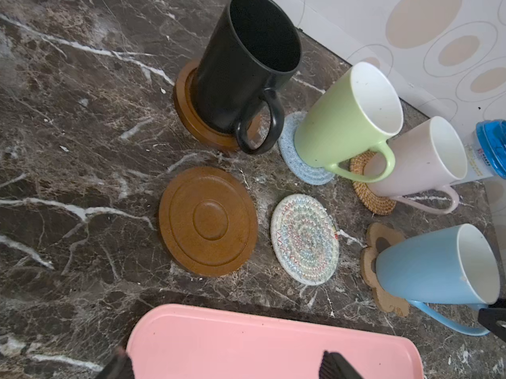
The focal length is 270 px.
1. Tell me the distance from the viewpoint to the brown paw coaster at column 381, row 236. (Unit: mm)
400 mm
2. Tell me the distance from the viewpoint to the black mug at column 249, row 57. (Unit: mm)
220 mm
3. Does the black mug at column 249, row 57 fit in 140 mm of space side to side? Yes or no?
yes
